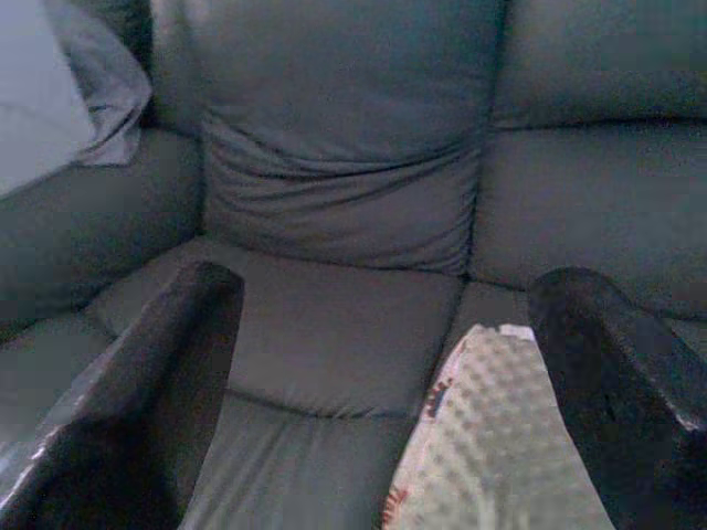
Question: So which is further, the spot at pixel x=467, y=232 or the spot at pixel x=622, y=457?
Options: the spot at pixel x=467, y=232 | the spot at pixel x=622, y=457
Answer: the spot at pixel x=467, y=232

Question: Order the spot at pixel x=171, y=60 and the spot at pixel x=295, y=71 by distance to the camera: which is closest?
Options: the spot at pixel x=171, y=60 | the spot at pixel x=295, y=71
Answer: the spot at pixel x=295, y=71

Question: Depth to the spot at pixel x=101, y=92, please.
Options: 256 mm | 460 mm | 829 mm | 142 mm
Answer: 829 mm

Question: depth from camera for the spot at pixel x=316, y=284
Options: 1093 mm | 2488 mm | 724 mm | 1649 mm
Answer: 724 mm

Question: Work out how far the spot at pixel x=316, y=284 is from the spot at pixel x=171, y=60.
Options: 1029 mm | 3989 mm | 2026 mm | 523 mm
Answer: 523 mm

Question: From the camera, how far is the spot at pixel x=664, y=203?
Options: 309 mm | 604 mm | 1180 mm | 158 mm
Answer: 604 mm

